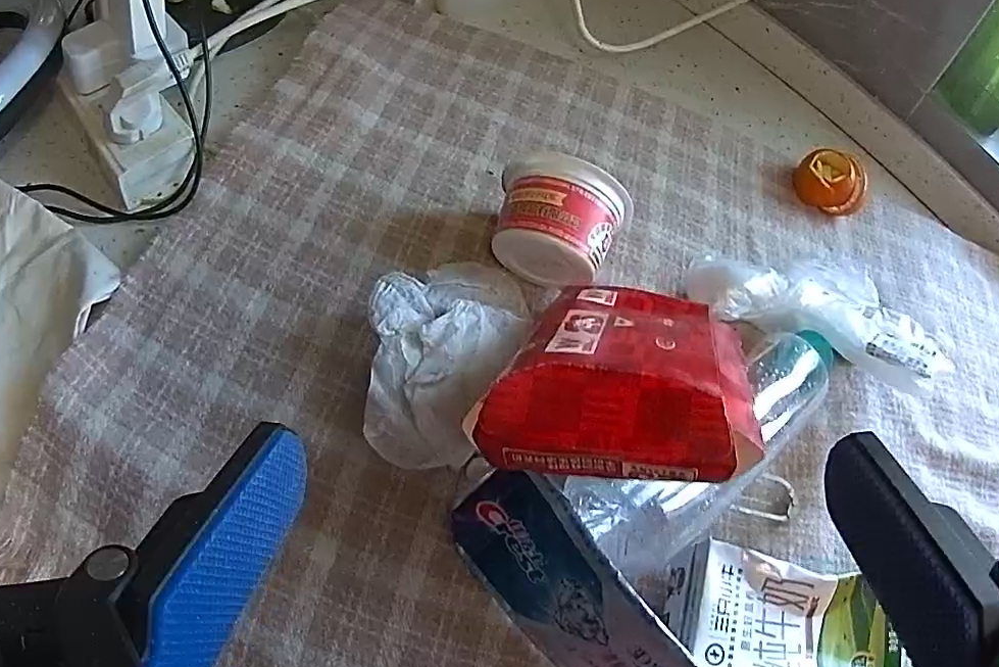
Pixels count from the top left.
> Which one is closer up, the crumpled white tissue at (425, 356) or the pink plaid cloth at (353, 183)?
crumpled white tissue
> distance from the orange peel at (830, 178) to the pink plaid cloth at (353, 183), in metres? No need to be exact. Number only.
0.34
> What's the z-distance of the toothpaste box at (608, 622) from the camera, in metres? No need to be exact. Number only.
0.21
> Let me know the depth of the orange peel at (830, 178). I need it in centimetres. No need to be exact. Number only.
45
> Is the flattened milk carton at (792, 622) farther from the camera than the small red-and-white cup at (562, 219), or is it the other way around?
small red-and-white cup
